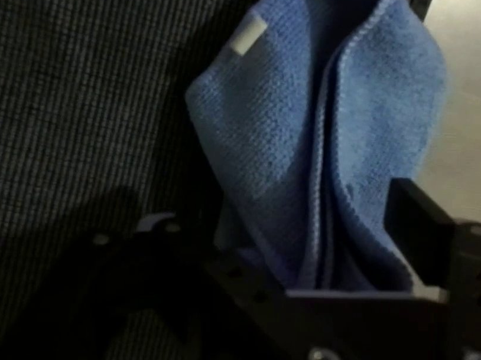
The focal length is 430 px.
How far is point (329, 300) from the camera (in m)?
0.094
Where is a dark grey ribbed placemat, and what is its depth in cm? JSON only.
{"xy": [21, 61], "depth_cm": 16.5}
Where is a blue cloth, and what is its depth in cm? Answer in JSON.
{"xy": [315, 107], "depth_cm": 15.6}
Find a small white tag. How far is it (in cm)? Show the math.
Pixel: (250, 34)
Edges: (234, 51), (262, 19)
Apparent size = √((262 - 234)² + (51 - 19)²) = 43 px
Actual size ≈ 1.4 cm
Distance from the camera = focal length × actual size / apparent size = 430 × 1.4 / 43 = 14.0 cm
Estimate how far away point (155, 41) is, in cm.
17.2
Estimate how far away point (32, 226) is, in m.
0.175
